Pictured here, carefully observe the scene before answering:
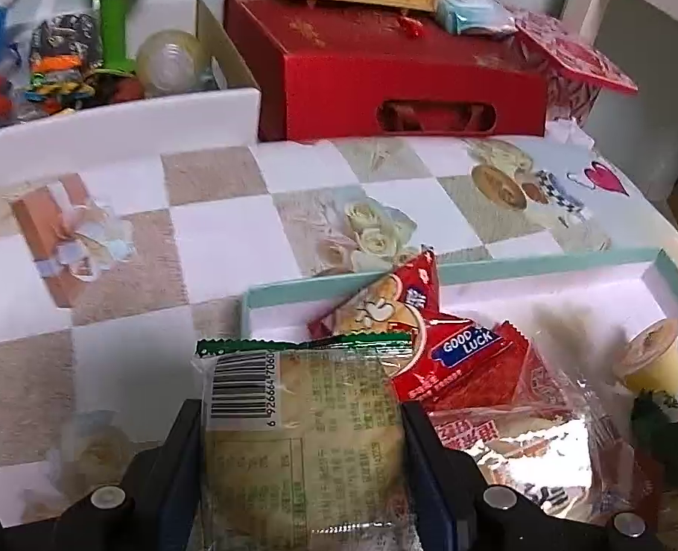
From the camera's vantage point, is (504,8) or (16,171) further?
(504,8)

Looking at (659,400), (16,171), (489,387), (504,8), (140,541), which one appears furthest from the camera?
(504,8)

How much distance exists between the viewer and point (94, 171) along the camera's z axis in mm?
259

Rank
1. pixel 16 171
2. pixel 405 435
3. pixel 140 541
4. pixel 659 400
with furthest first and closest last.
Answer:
pixel 16 171 → pixel 659 400 → pixel 405 435 → pixel 140 541

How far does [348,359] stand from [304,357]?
1.1cm

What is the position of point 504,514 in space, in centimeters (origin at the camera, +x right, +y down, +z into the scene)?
(3.1, 4.2, 7.1)

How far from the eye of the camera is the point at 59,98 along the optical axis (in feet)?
1.189

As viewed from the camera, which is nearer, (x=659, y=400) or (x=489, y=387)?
(x=489, y=387)

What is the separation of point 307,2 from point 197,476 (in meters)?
0.524

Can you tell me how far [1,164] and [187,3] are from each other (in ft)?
1.184

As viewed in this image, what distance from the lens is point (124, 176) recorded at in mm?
260

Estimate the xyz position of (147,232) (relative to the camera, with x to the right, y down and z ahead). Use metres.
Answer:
(-0.105, -0.025, 0.238)

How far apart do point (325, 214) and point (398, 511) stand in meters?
0.204

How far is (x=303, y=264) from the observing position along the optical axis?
0.250 metres

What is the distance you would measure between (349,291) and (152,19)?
478 millimetres

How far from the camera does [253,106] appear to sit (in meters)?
0.311

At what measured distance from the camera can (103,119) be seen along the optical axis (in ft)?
0.869

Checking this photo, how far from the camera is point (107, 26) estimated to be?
42.4 cm

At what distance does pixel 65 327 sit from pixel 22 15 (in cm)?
47.6

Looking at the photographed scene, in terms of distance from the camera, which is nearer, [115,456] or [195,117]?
[115,456]

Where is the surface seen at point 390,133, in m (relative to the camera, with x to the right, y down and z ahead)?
(0.051, -0.134, 0.421)

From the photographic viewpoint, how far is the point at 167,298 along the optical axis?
0.715ft

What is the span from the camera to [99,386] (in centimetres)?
18.2
